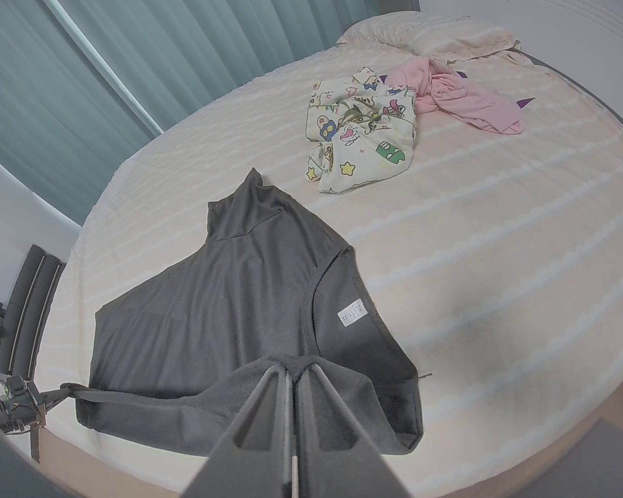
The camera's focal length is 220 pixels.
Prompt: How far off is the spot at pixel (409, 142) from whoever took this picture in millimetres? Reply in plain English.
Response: Looks like 337 millimeters.

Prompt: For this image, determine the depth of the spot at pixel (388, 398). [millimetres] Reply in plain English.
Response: That's 193 millimeters.

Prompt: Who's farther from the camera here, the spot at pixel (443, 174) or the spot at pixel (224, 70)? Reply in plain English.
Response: The spot at pixel (224, 70), I'd say.

